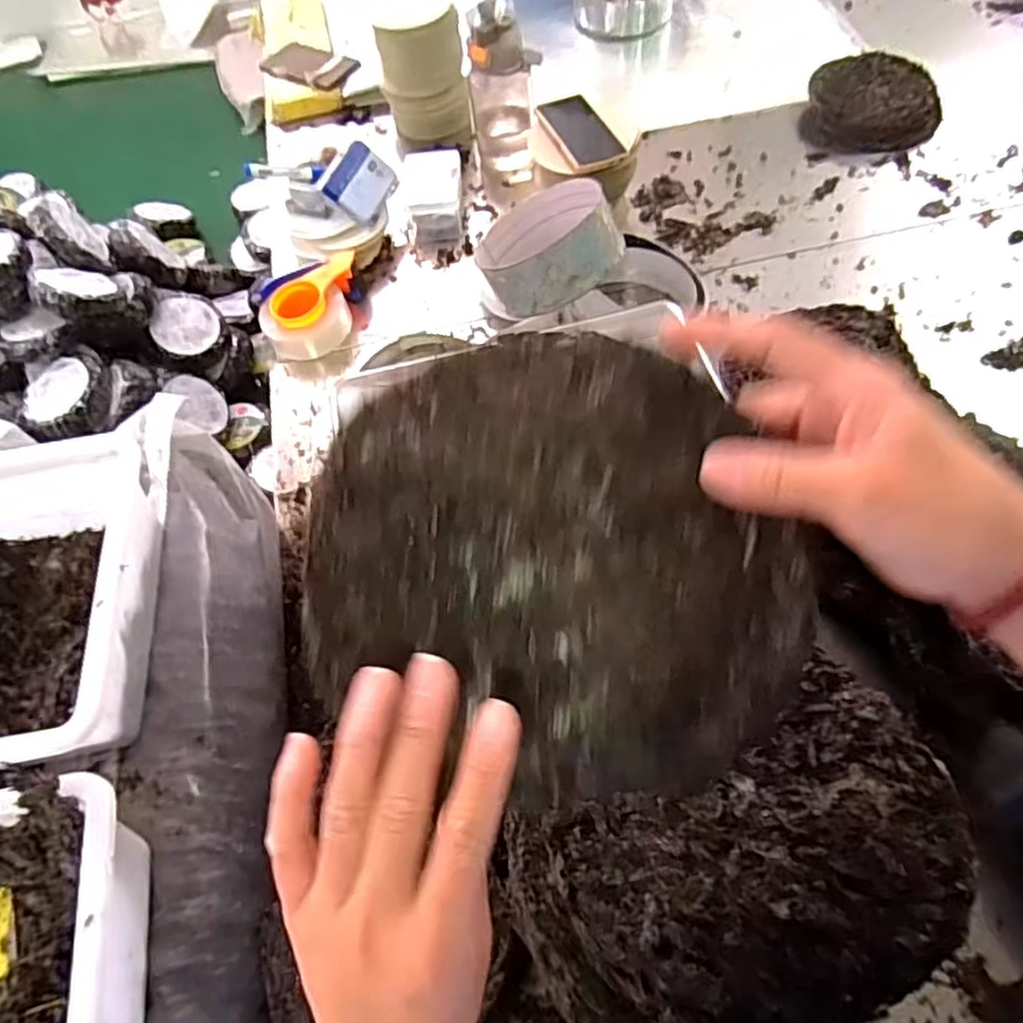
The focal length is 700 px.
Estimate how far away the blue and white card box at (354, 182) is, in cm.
108.0
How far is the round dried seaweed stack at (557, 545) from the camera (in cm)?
27.7
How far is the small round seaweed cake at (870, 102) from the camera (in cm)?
115.6
